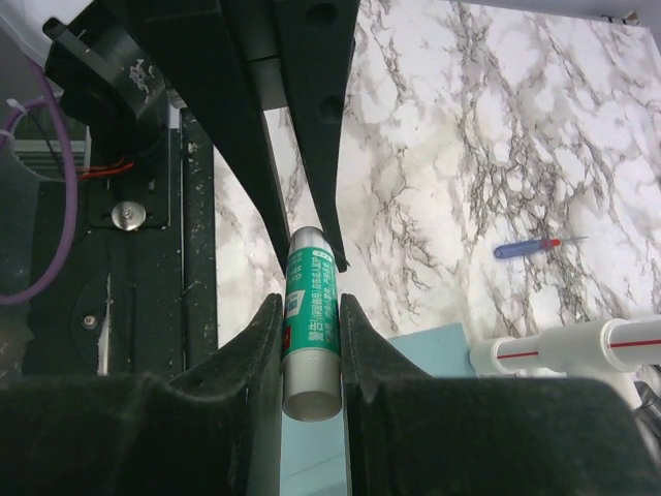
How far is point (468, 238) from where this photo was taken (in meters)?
0.46

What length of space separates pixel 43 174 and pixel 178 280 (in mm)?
161

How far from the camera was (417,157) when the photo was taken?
0.48 m

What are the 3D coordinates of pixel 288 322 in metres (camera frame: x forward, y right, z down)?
(0.112, -0.012, 0.020)

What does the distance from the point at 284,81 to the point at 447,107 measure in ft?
1.47

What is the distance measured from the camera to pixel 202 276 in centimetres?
38.7

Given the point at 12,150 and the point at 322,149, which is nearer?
the point at 322,149

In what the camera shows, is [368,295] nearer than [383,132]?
Yes

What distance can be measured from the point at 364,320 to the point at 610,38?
2.514 ft

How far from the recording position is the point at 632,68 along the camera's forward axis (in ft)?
2.05

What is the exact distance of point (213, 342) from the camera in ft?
1.21

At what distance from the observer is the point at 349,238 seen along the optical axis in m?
0.43

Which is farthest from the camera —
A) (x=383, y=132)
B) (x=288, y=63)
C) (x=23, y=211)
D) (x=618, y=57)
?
(x=618, y=57)

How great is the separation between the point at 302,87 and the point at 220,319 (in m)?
0.29

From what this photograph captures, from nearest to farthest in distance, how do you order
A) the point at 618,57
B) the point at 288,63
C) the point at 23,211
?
the point at 288,63 < the point at 23,211 < the point at 618,57

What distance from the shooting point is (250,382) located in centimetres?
7.2

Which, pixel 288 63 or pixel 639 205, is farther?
pixel 639 205

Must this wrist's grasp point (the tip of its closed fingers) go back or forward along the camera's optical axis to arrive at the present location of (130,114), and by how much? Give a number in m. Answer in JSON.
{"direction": "forward", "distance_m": 0.154}

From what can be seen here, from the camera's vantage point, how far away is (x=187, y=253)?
39.1 centimetres

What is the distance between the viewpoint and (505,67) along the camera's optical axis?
0.56m

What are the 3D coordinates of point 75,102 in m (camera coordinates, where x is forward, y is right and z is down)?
(0.302, -0.195, -0.112)

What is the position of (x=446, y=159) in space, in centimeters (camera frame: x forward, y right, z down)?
(48.7, 13.6, -11.0)

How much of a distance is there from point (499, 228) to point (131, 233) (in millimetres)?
396

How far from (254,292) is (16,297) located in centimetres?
18.4

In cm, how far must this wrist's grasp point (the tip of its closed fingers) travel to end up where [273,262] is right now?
25.8

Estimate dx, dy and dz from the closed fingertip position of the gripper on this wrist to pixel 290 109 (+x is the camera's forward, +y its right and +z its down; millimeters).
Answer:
(-23, -8, -64)

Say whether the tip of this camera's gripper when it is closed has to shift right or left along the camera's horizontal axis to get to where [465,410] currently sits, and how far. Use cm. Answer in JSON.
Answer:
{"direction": "right", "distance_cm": 1.6}
